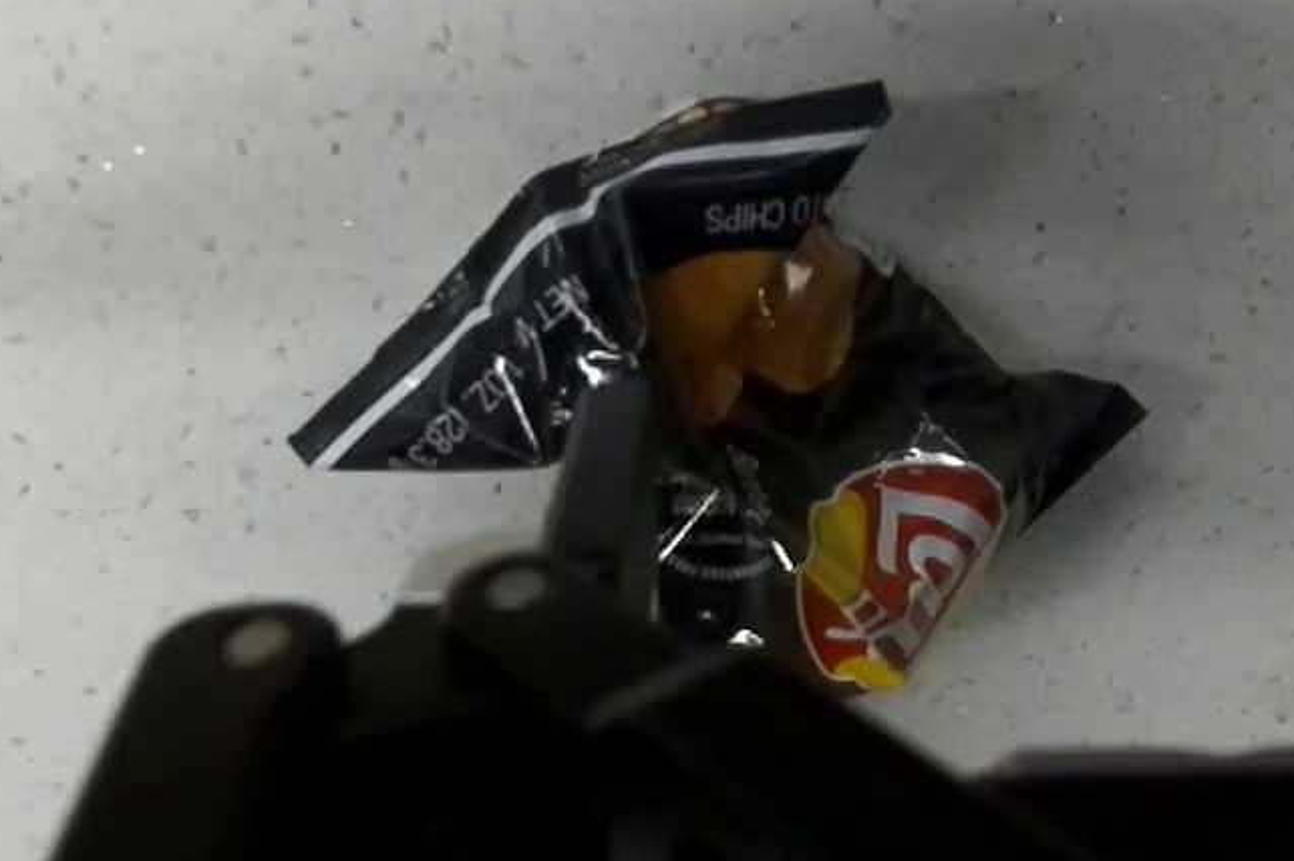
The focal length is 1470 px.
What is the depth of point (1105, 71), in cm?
31.3
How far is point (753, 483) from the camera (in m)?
0.275
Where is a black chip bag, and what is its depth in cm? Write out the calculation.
Position in the image: (870, 451)
Edges: (514, 201), (951, 605)
Apparent size = √((951 - 514)² + (605 - 201)²) = 595 px
Real size ≈ 11.2 cm
Distance = focal length × real size / apparent size = 1470 × 11.2 / 595 = 27.7 cm
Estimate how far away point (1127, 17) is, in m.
0.309
